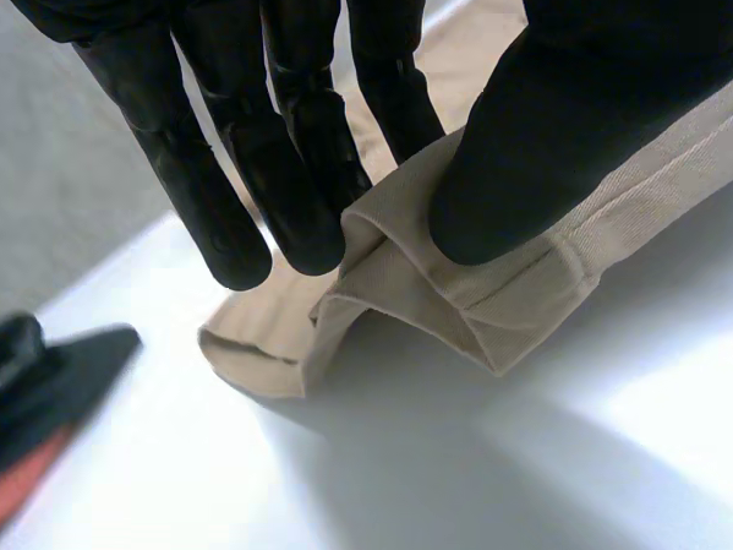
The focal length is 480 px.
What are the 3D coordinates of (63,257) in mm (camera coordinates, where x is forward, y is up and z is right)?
(612, 22, -389)

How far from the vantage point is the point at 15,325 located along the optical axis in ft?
0.930

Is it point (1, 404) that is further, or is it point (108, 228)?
point (108, 228)

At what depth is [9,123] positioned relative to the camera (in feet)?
1.809

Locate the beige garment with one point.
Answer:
[488, 293]

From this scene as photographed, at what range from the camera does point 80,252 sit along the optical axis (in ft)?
2.037

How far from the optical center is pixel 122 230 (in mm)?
641

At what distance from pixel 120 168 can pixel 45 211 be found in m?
0.102

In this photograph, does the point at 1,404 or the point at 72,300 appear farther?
the point at 72,300

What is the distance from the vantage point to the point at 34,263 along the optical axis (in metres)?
0.597

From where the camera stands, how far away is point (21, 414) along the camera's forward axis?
10.71 inches

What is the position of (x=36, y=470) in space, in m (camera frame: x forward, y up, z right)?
(0.270, -0.111, -0.187)

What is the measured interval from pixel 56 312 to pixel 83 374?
1.061 ft

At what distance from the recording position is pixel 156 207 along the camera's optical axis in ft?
2.151

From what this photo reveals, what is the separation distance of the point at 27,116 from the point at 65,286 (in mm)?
209

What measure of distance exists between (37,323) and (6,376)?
1.42 inches

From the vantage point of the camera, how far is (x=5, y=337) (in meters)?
0.278

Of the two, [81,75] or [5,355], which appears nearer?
[5,355]
